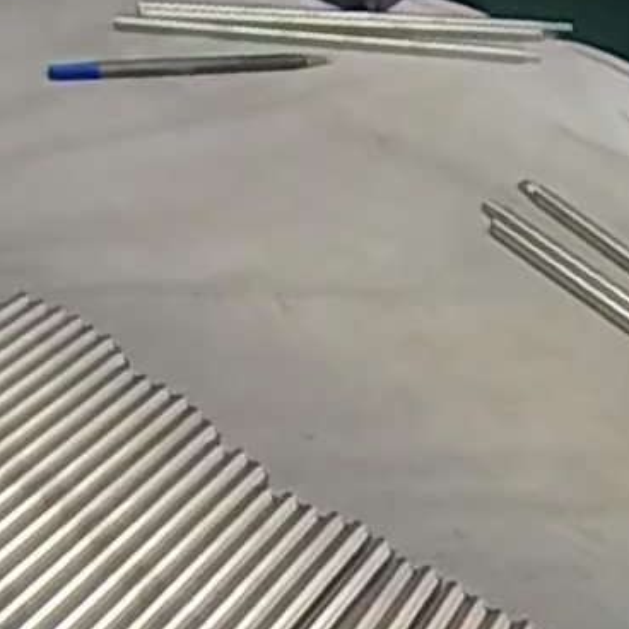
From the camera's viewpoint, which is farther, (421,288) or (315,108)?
(315,108)

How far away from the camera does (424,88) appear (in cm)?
59.8

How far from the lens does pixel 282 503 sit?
38.5 centimetres

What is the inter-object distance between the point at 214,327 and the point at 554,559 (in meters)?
0.155

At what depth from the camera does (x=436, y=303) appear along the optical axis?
468 mm

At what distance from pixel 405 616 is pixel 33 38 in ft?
1.219

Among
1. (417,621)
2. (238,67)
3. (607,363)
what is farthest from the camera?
(238,67)

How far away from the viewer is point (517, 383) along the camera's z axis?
1.426 ft

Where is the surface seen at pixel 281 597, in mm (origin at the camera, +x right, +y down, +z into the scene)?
(-10, 84, 359)

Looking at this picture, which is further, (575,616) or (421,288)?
(421,288)

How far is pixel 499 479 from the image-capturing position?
0.405 m

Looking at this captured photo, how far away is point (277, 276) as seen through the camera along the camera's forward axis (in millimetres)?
472

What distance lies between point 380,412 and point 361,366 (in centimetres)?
2.5

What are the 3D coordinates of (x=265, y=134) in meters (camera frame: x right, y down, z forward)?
(-0.024, -0.087, 0.554)

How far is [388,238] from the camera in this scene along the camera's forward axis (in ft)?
1.631

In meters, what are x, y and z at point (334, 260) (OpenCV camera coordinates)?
(0.008, -0.022, 0.481)

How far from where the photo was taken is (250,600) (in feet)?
1.176

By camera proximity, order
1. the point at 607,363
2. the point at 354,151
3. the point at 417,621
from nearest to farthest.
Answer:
the point at 417,621 → the point at 607,363 → the point at 354,151

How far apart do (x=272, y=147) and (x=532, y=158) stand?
12.4cm

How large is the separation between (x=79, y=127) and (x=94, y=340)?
0.141m

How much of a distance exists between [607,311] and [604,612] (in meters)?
0.144

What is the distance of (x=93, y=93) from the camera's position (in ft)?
1.868

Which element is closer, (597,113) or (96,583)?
(96,583)
